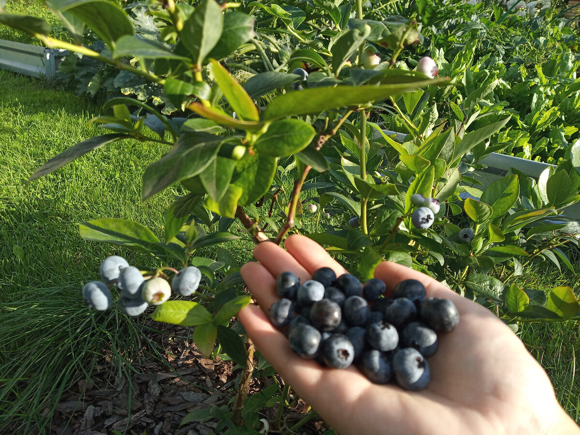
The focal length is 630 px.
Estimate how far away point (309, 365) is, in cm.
25.9
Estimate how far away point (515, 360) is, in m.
0.269
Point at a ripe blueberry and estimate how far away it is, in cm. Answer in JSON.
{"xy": [411, 369], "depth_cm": 26.0}
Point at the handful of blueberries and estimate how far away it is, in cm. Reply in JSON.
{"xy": [363, 324], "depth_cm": 27.8}
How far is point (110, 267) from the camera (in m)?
0.244
